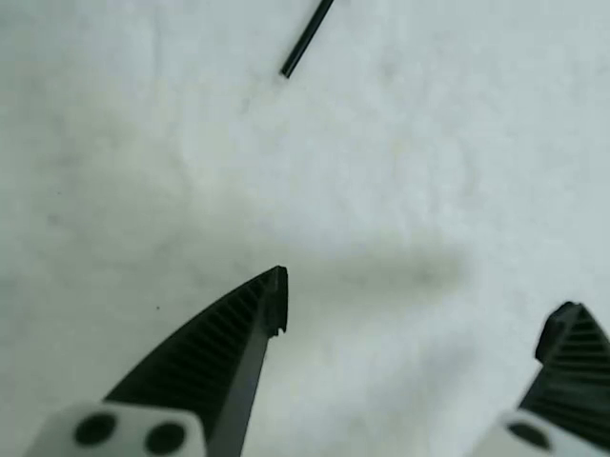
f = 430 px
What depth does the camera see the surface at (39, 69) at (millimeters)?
143 mm
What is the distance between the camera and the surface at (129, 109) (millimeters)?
143 mm
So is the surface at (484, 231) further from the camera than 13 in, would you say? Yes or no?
no
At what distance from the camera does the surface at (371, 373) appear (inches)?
5.7 in
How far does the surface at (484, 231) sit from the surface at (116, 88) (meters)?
0.130 m
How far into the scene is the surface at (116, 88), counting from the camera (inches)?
5.6 in
